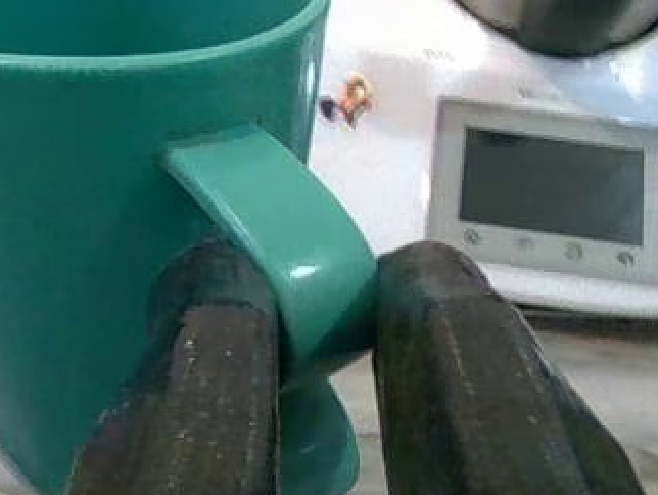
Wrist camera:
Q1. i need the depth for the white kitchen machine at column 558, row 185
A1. Around 0.444m.

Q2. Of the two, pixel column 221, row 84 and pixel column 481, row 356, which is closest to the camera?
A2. Pixel column 481, row 356.

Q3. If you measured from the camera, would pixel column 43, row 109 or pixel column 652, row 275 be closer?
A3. Pixel column 43, row 109.

